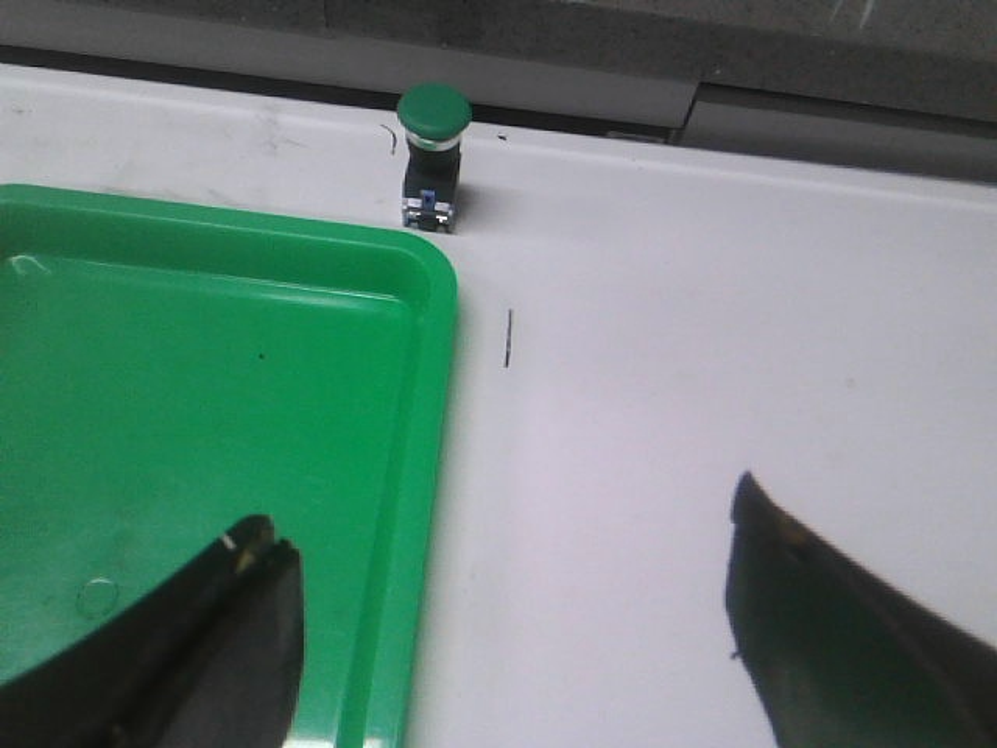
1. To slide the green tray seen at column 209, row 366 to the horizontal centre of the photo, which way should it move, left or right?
right
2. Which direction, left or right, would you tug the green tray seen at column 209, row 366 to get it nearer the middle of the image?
right
